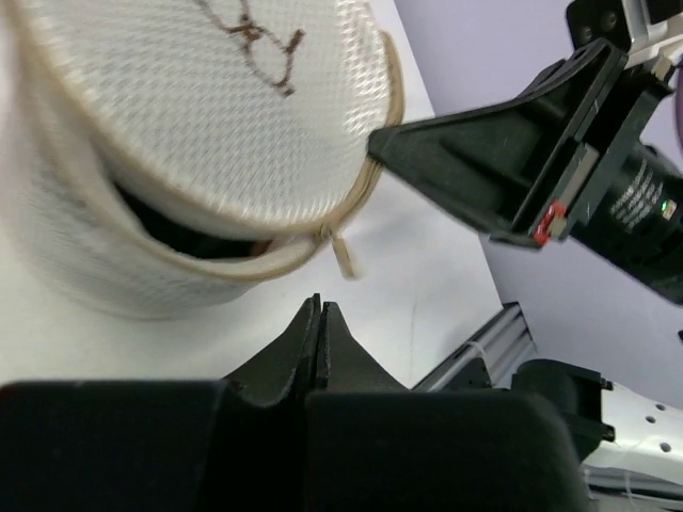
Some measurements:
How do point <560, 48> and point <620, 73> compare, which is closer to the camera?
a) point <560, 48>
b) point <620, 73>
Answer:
b
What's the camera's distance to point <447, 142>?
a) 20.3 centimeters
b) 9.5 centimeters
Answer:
a
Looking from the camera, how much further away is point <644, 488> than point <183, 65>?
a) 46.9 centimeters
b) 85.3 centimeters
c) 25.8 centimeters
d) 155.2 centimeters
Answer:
a
